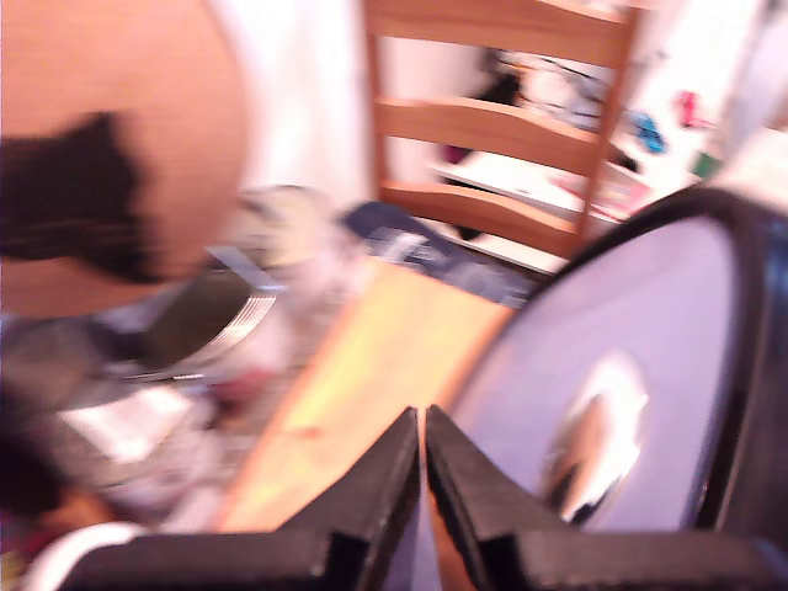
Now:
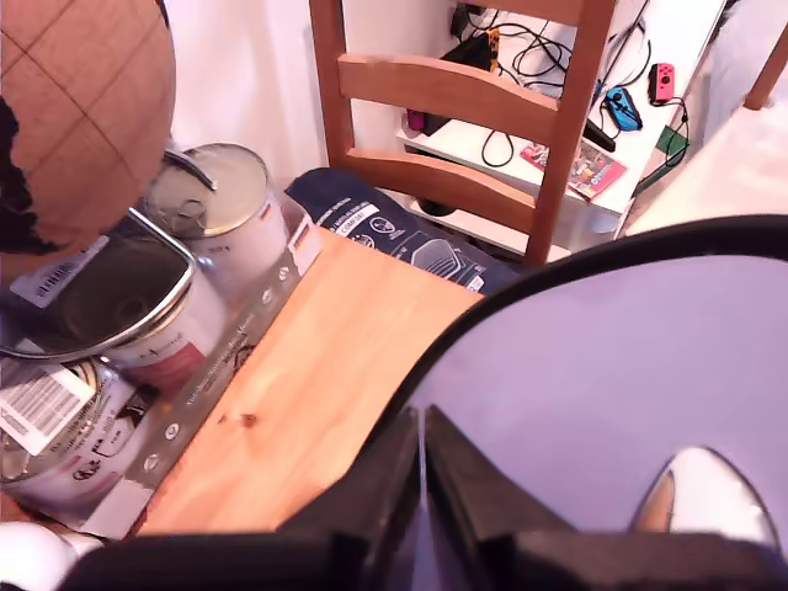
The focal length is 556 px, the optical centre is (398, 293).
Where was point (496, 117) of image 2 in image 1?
[529, 148]
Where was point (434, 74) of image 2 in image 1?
[468, 112]
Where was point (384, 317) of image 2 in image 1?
[431, 336]
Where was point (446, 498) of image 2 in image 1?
on the gripper
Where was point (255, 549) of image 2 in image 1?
on the gripper
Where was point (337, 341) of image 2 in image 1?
[388, 359]
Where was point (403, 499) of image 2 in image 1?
on the gripper
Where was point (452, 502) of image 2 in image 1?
on the gripper
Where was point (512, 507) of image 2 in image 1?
on the gripper
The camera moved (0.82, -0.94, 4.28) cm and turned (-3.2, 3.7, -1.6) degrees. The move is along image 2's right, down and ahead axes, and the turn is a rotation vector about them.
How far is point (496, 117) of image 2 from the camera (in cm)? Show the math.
In image 1: (529, 148)
Lens distortion: small
With the camera's turn undone = (529, 148) rotated by (3.2, -3.7, 1.6) degrees = (498, 120)
Parallax in y = 120 - 117 = 3 px, too small to triangulate
Estimated depth ≈ 67.3 cm
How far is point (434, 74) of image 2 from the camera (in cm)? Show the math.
In image 1: (468, 112)
Lens distortion: small
With the camera's turn undone = (468, 112) rotated by (3.2, -3.7, 1.6) degrees = (438, 80)
Parallax in y = 80 - 74 = 6 px, too small to triangulate
Estimated depth ≈ 66.1 cm
